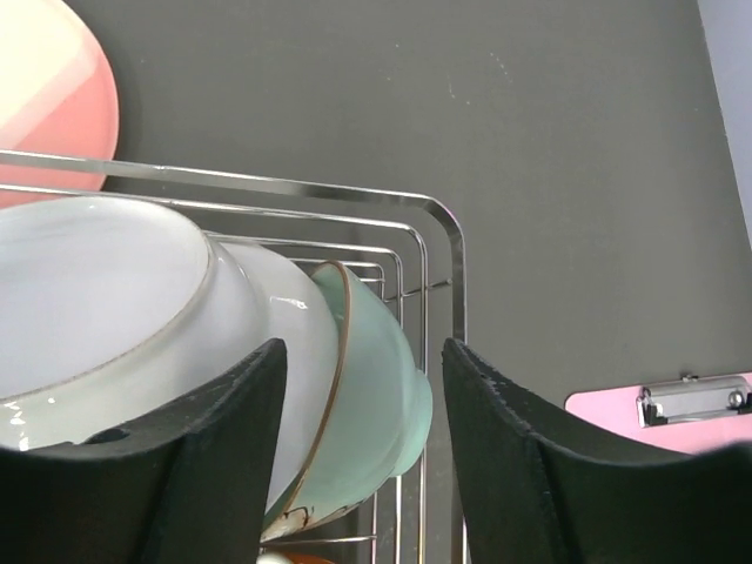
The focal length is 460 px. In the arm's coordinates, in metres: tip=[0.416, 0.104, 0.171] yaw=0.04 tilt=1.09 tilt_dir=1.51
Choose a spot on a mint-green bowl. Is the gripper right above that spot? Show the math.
Mint-green bowl: pixel (378, 401)
Spot straight below the gripper: (355, 352)
Gap right in the picture ≈ 0.008 m
Gap up in the picture ≈ -0.017 m
Picture right, in the arm's axes = (cos(yaw), sin(yaw)) = (cos(0.04), sin(0.04)) = (0.999, 0.040)
Picture up, in the arm's axes = (-sin(yaw), cos(yaw)) = (-0.040, 0.999)
Move = gap right × picture right + gap up × picture up = 0.008 × (0.999, 0.040) + (-0.017) × (-0.040, 0.999) = (0.009, -0.017) m
New position = tip + move = (0.416, 0.104) + (0.009, -0.017) = (0.425, 0.087) m
Distance to move = √(0.009² + (-0.017)²) = 0.019 m
Lined up (within 0.02 m)? 0.019 < 0.02, so yes
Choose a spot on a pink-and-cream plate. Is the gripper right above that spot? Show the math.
Pink-and-cream plate: pixel (47, 82)
Spot straight below the gripper: (355, 352)
Gap right in the picture ≈ -0.174 m
Gap up in the picture ≈ 0.168 m
Picture right, in the arm's axes = (cos(yaw), sin(yaw)) = (cos(0.04), sin(0.04)) = (0.999, 0.040)
Picture up, in the arm's axes = (-sin(yaw), cos(yaw)) = (-0.040, 0.999)
Move = gap right × picture right + gap up × picture up = -0.174 × (0.999, 0.040) + 0.168 × (-0.040, 0.999) = (-0.181, 0.161) m
New position = tip + move = (0.416, 0.104) + (-0.181, 0.161) = (0.235, 0.265) m
Distance to move = √((-0.181)² + 0.161²) = 0.242 m
Lined up (within 0.02 m)? 0.242 ≥ 0.02, so no
